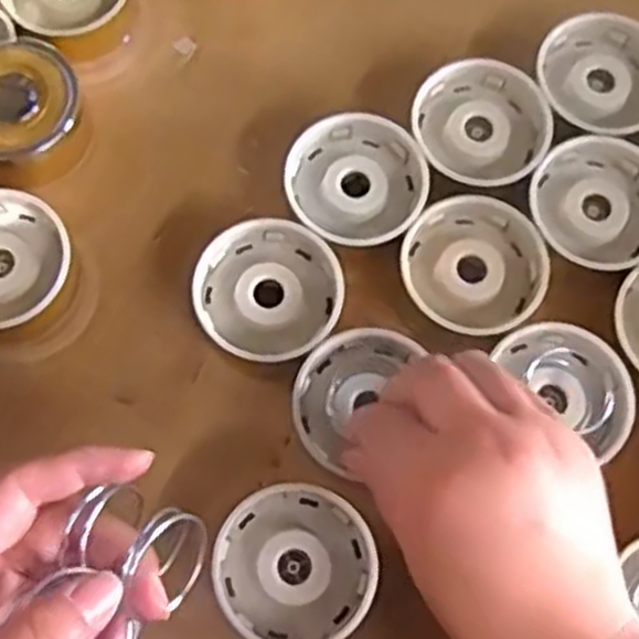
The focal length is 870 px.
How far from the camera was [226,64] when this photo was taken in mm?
463

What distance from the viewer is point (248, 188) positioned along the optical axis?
0.440 meters

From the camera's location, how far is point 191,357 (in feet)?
1.355

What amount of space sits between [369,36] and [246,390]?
20.2cm

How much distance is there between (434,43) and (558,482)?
265 millimetres

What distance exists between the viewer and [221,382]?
411mm

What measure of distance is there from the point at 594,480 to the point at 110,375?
0.220 meters

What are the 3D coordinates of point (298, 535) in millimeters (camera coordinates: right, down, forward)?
(-9, 92, 369)

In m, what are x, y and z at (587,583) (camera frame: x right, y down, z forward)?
(0.089, 0.088, 0.290)

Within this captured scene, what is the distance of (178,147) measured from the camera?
0.442 metres

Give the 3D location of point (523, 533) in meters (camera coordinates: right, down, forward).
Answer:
(0.066, 0.070, 0.284)

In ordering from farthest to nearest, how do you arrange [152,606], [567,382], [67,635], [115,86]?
[115,86]
[567,382]
[152,606]
[67,635]

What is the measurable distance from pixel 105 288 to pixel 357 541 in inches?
6.68

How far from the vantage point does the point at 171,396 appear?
1.338 feet

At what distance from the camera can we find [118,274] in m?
0.423

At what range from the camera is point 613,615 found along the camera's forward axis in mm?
289

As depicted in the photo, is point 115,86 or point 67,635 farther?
point 115,86

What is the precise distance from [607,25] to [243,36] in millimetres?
189

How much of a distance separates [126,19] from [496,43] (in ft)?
0.653

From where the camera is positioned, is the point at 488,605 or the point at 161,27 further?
the point at 161,27

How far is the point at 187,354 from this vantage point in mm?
413

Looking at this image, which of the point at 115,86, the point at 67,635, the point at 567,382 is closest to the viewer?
the point at 67,635

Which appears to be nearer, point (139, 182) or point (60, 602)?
point (60, 602)
